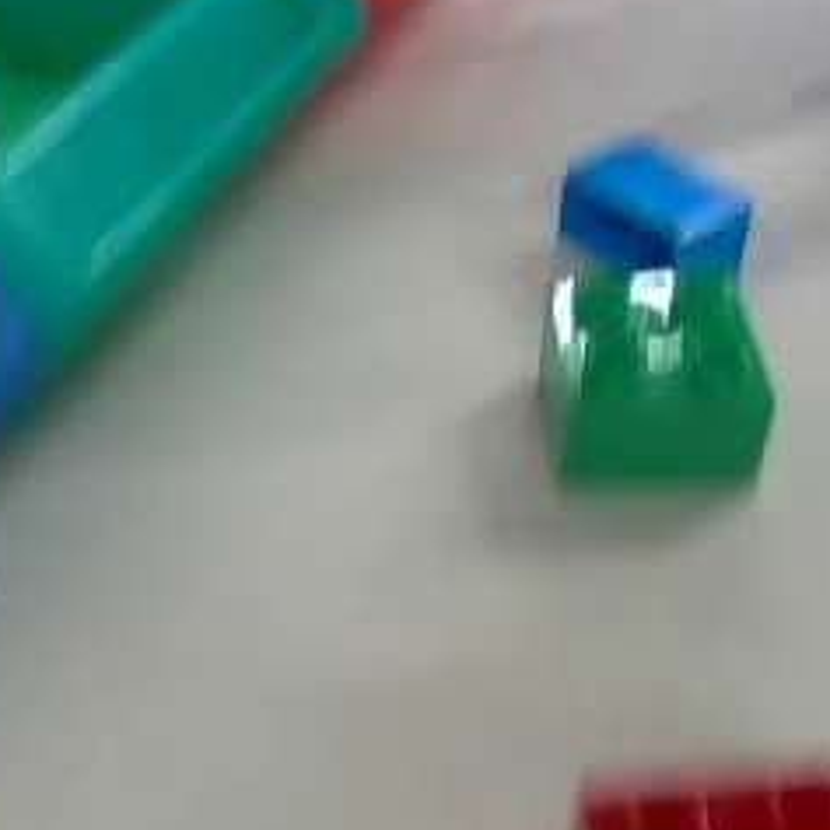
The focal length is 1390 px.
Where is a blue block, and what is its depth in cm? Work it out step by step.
Pixel: (653, 201)
Opposite edges: (562, 200), (751, 208)
Span in the image = sqrt((751 - 562)^2 + (208 - 200)^2) = 189 px
True span: about 3.5 cm
Depth = focal length * true span / span in the image = 1390 * 3.5 / 189 = 25.7 cm
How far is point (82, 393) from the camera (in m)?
0.241
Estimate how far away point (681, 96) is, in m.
0.302
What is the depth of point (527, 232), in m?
0.268
